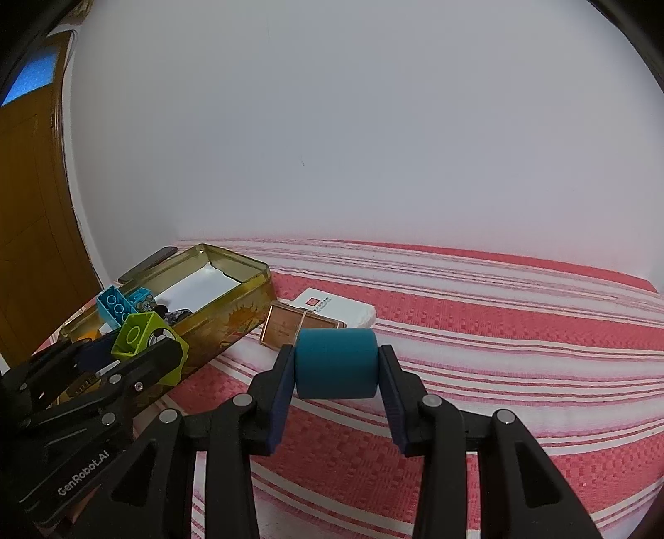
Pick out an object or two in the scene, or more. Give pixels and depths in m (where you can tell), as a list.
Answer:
- teal cylinder (336, 363): 0.108 m
- wooden door (29, 199)
- gold tin (233, 307): 0.227 m

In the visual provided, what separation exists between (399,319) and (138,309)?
0.30m

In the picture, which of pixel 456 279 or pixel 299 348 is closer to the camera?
pixel 299 348

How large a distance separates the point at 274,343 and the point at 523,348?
22.6 cm

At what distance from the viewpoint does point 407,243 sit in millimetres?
402

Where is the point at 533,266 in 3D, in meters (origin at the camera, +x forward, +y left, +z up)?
(0.292, -0.293, 0.029)

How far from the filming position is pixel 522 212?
295 mm

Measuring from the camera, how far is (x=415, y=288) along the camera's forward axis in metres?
0.28

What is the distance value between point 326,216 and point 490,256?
0.908ft

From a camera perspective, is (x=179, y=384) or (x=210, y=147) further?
(x=210, y=147)

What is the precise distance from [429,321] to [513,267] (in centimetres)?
18.2

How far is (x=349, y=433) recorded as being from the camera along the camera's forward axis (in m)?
0.15

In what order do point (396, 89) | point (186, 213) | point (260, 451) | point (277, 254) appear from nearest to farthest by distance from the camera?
point (260, 451) < point (396, 89) < point (277, 254) < point (186, 213)

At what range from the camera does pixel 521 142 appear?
242mm

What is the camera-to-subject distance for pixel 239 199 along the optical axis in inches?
18.81

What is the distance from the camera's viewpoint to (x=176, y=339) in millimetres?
131

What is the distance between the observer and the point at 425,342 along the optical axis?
8.31 inches

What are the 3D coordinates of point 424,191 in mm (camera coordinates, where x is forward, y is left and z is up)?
(345, -135, 140)
